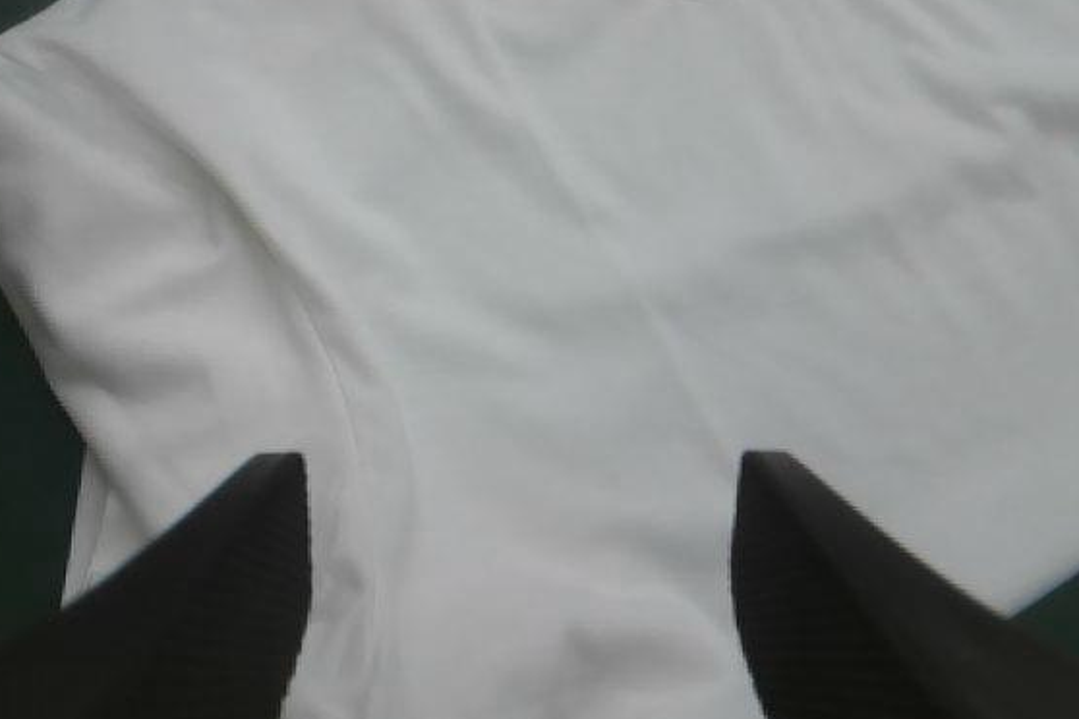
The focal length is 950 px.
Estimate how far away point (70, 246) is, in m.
0.264
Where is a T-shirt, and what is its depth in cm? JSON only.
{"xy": [521, 188], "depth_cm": 30.9}
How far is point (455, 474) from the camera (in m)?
0.279
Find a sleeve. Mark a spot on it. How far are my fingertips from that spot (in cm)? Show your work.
Where the fingertips would meet: at (532, 518), depth ≈ 12.0 cm
Sleeve: at (165, 319), depth ≈ 26.6 cm
Ahead = object depth - fingertip depth = 26.6 - 12.0 = 14.6 cm
Right of the fingertips ≈ -10.0 cm
Down from the fingertips ≈ -1.7 cm
Total distance = sqrt(ahead^2 + right^2 + down^2) = sqrt(14.6^2 + (-10.0)^2 + (-1.7)^2) = 17.8 cm
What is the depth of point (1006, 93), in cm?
35.1
